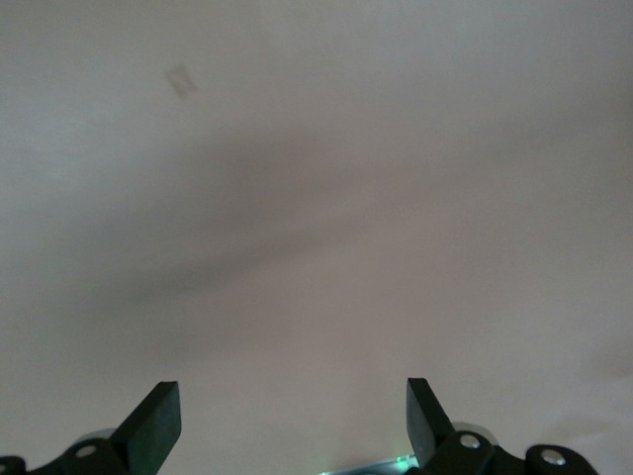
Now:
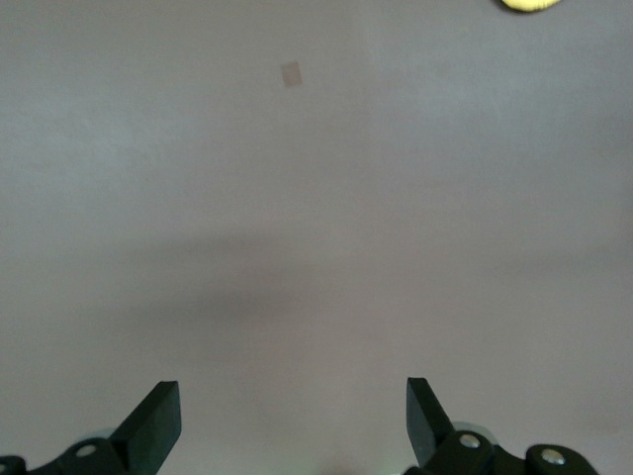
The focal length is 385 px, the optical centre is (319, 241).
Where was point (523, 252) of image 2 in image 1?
[504, 225]
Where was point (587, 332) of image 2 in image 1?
[586, 290]
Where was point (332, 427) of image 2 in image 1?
[337, 428]
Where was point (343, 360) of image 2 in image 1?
[331, 369]
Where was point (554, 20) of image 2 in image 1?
out of view
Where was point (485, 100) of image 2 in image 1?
[427, 58]
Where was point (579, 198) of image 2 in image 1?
[560, 151]
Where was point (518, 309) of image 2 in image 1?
[507, 284]
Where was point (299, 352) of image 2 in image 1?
[283, 371]
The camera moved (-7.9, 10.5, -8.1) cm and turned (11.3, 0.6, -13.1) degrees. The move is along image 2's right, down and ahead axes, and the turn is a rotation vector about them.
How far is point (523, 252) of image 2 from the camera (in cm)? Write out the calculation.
In image 1: (504, 225)
Lens distortion: small
Without the rotation = (504, 225) rotated by (-11.3, -0.6, 13.1) degrees = (493, 344)
Shift in y = 344 - 252 = 92 px
Pixels from centre = 344 - 241 = 103 px
Depth = (focal length × move down - pixels from centre × move ahead) / shift = (385 × 10.5 - 103 × (-8.1)) / 92 = (4042.5 - (-834.3)) / 92 = 4876.8 / 92 = 53.0 cm
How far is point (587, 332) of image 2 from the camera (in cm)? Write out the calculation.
In image 1: (586, 290)
Lens distortion: small
Without the rotation = (586, 290) rotated by (-11.3, -0.6, 13.1) degrees = (569, 433)
Shift in y = 433 - 332 = 101 px
Pixels from centre = 433 - 241 = 192 px
Depth = (focal length × move down - pixels from centre × move ahead) / shift = (385 × 10.5 - 192 × (-8.1)) / 101 = (4042.5 - (-1555.2)) / 101 = 5597.7 / 101 = 55.4 cm
